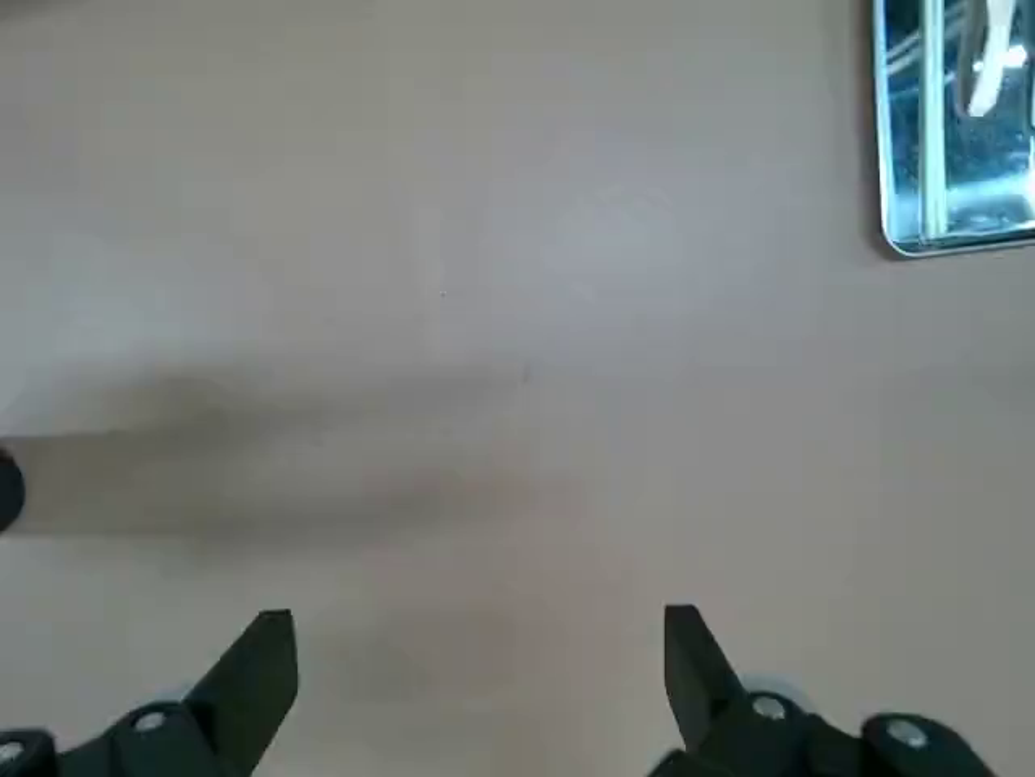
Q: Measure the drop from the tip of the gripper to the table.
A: around 398 millimetres
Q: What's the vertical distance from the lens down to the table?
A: around 545 millimetres
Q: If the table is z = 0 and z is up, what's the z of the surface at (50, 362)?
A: around 0 millimetres
